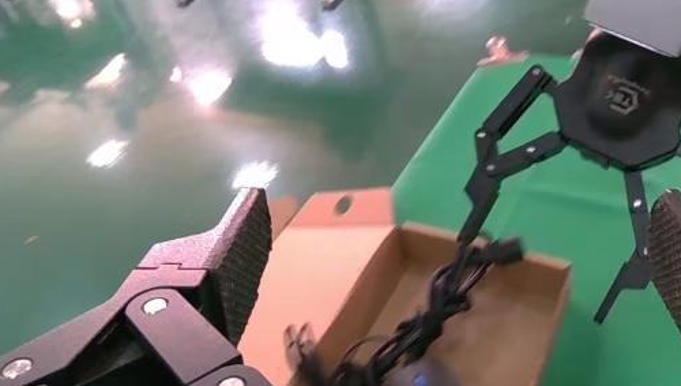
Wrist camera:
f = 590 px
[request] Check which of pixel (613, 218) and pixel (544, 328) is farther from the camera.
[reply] Pixel (613, 218)
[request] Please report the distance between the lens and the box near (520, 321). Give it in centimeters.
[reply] 54.2 centimeters
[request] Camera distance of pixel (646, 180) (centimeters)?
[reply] 63.9 centimeters
